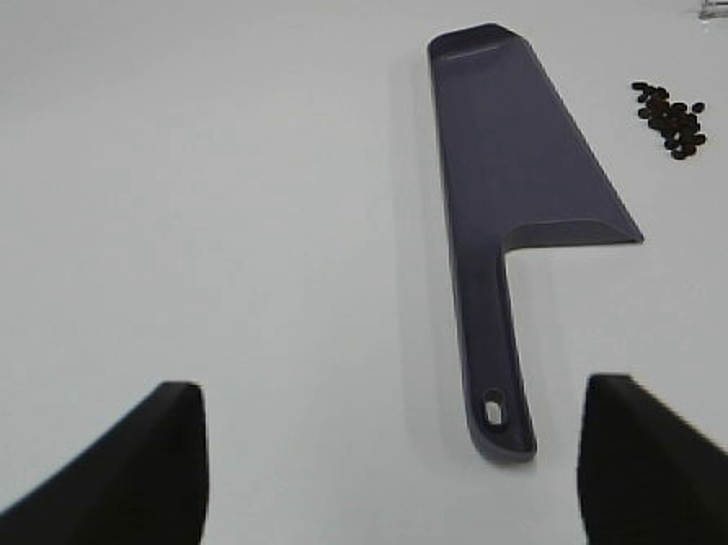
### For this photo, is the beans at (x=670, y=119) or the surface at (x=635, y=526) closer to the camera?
the surface at (x=635, y=526)

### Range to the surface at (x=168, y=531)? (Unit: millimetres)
roughly 105 mm

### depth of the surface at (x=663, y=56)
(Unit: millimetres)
roughly 566 mm

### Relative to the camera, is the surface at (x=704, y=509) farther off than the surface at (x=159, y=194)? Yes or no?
no

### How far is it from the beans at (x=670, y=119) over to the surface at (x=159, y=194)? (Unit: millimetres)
roughly 334 mm

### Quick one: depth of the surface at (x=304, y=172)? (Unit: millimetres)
roughly 508 mm

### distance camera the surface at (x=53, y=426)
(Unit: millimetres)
roughly 408 mm

